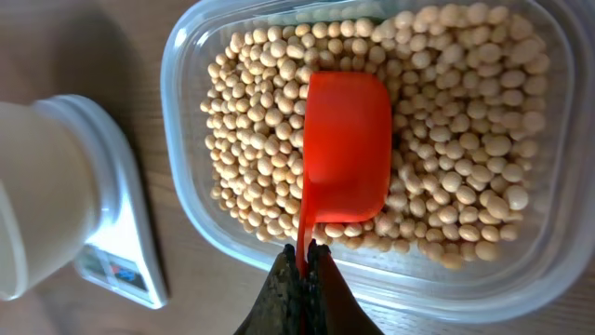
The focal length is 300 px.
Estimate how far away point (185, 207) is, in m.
0.153
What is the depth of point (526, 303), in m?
0.093
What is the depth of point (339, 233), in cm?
12.4
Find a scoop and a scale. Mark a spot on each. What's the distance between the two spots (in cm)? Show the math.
Scoop: at (348, 131), depth: about 9.9 cm
Scale: at (116, 261), depth: about 31.8 cm
Difference across the image: about 23.6 cm
Depth difference = 31.8 - 9.9 = 21.9 cm
Straight-line distance = sqrt(difference across the image^2 + depth difference^2) = sqrt(23.6^2 + 21.9^2) = 32.2 cm
